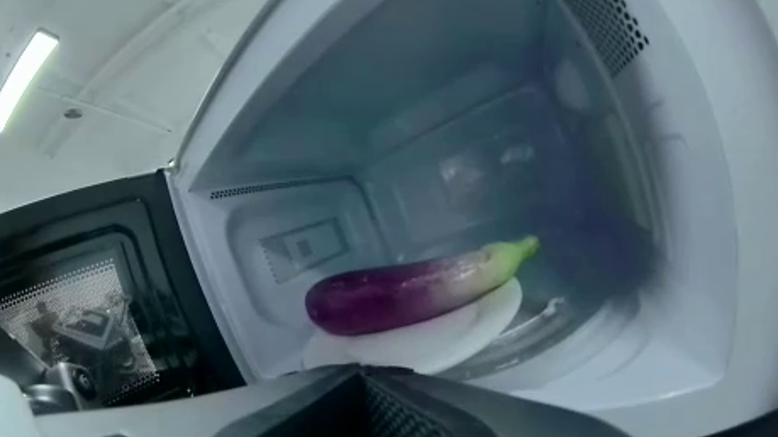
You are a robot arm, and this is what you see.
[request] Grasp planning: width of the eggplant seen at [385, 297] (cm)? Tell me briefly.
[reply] The span of the eggplant seen at [385, 297] from edge to edge is 3 centimetres.
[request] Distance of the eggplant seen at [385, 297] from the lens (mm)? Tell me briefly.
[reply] From the lens, the eggplant seen at [385, 297] is about 147 millimetres away.
